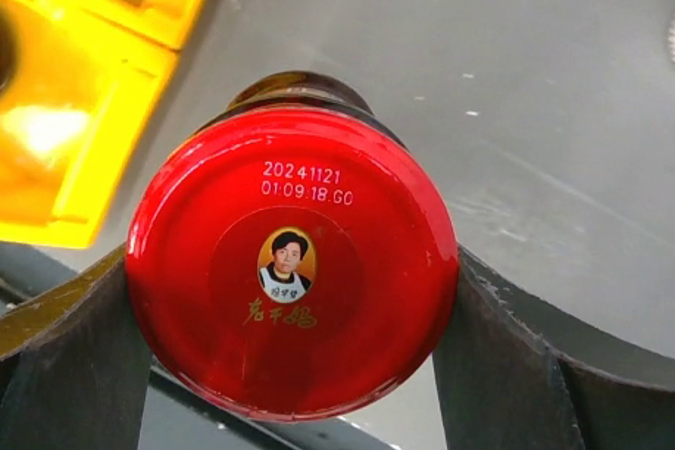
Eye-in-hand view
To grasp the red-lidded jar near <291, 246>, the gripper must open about 6.5 cm.
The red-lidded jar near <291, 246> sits 11.1 cm from the camera.
